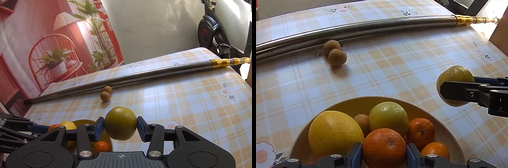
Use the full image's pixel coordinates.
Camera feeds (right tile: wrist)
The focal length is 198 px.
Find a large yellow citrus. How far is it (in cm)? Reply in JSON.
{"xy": [334, 131], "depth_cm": 17.2}
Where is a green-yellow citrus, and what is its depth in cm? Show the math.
Position in the image: (388, 117)
Edge pixels: (369, 114), (408, 121)
Apparent span = √((408 - 369)² + (121 - 114)²) = 40 px
Actual span ≈ 4.4 cm
Depth = focal length × actual span / apparent span = 198 × 4.4 / 40 = 21.8 cm
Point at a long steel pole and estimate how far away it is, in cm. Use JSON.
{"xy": [334, 33], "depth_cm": 32.2}
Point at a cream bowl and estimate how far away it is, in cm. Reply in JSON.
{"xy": [452, 141], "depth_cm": 22.2}
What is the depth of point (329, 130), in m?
0.172
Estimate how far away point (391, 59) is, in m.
0.335
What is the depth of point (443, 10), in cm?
52.3
